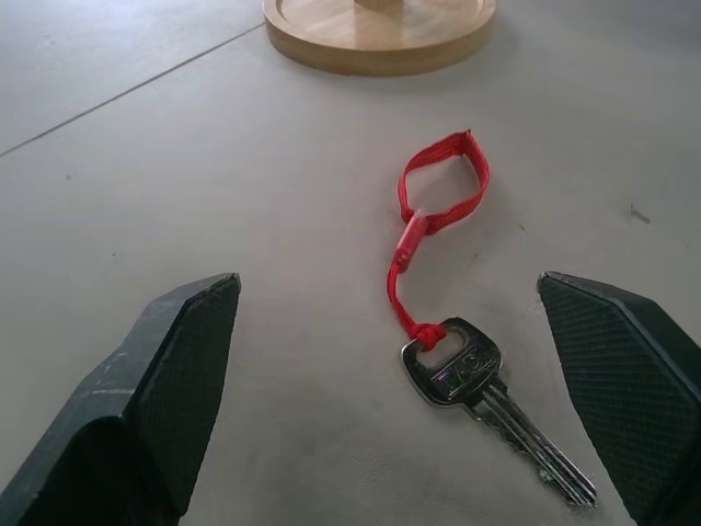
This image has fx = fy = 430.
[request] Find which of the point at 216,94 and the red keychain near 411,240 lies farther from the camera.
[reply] The point at 216,94
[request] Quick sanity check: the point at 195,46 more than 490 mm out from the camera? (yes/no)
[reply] No
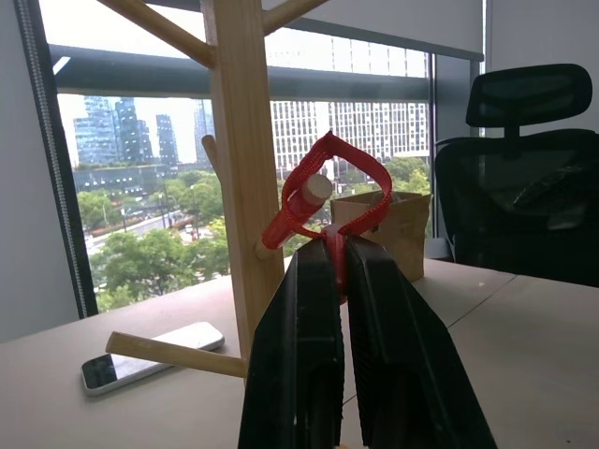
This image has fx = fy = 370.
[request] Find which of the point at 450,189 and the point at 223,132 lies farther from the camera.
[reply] The point at 450,189
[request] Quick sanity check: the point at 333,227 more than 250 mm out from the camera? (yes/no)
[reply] No
